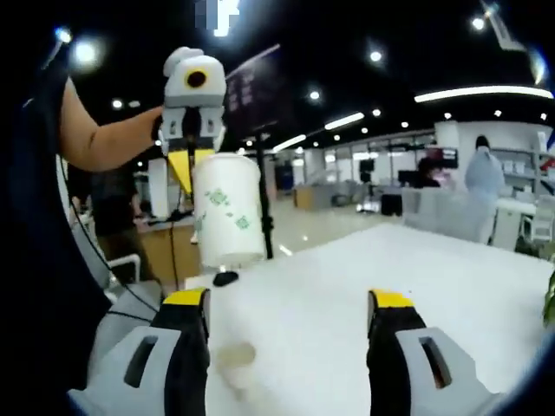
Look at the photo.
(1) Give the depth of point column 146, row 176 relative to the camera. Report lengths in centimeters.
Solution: Roughly 523.1 cm from the viewpoint.
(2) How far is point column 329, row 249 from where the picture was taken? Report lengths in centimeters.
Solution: 83.2 cm, roughly.
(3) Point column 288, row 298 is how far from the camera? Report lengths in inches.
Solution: About 19.3 in from the camera.
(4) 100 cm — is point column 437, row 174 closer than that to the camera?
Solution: No
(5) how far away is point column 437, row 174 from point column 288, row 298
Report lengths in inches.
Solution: Close to 114.1 in.
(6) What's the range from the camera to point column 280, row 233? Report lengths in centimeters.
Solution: I'd say 376.4 cm.
